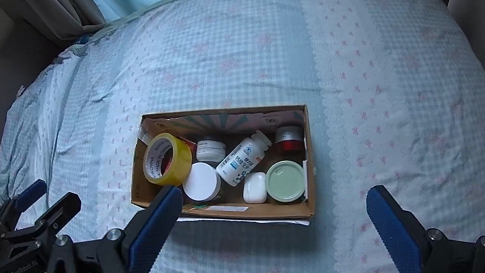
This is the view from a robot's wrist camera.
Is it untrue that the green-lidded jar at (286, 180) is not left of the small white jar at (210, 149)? no
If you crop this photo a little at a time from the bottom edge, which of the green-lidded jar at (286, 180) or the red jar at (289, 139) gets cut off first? the green-lidded jar
